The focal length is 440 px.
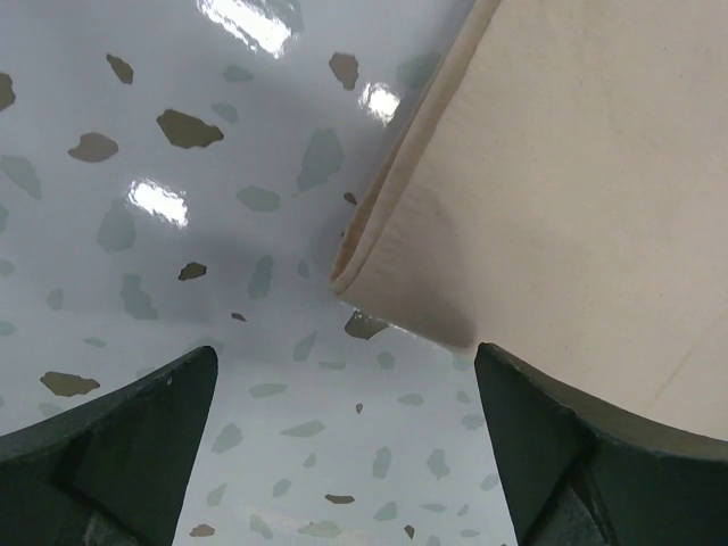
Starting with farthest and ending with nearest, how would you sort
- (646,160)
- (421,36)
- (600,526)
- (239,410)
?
(239,410) → (646,160) → (421,36) → (600,526)

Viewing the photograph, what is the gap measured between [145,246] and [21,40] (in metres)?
0.065

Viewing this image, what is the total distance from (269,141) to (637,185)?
0.132 meters

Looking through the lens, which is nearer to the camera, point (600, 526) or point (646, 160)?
point (600, 526)

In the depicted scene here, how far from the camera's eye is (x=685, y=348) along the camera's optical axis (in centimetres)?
19.3

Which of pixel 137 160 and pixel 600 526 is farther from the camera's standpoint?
pixel 137 160

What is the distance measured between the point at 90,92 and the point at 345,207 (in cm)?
8.4

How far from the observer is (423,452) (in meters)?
0.204

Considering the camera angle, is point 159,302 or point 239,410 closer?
point 159,302

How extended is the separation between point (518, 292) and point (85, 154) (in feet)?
0.515

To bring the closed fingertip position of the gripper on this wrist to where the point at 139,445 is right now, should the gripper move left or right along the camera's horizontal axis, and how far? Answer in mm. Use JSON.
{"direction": "left", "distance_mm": 43}

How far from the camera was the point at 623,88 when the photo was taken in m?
0.148

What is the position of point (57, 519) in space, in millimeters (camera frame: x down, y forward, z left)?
(39, 71, 51)

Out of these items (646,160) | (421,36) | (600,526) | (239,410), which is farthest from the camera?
(239,410)

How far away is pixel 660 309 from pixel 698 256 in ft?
0.084

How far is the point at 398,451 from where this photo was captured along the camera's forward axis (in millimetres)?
201

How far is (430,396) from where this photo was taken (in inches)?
7.53

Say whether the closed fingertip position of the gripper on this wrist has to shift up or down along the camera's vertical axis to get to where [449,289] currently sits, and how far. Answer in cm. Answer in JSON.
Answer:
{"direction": "up", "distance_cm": 2.0}

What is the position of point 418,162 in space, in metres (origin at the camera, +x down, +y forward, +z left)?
(-0.039, 0.150, -0.016)

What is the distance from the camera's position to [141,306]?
158 mm

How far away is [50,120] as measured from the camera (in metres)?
0.132

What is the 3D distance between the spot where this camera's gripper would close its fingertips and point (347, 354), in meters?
0.030

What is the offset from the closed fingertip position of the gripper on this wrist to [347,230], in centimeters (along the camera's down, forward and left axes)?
(-4.1, 0.9, 0.0)

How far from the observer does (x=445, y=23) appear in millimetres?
135

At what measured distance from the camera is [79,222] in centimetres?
14.4

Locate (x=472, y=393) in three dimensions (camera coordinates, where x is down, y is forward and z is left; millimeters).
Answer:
(51, 193, -44)

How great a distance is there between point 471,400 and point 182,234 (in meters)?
0.136
